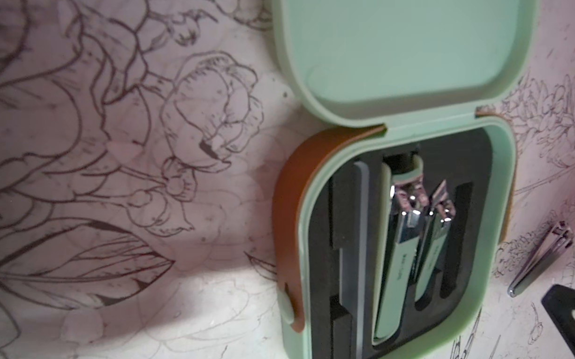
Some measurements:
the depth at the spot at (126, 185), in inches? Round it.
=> From the viewpoint of this photo, the spot at (126, 185) is 4 inches away.
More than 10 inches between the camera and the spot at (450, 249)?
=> no
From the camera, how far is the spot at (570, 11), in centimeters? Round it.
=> The estimated depth of the spot at (570, 11) from the camera is 15 centimeters.
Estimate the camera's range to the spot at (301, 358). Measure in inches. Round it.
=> The z-distance from the camera to the spot at (301, 358) is 4 inches.
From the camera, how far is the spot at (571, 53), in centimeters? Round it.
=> In camera coordinates, the spot at (571, 53) has a depth of 16 centimeters.
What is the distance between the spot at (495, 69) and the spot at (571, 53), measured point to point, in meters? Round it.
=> A string stretched from the spot at (495, 69) to the spot at (571, 53) would measure 0.07 meters.
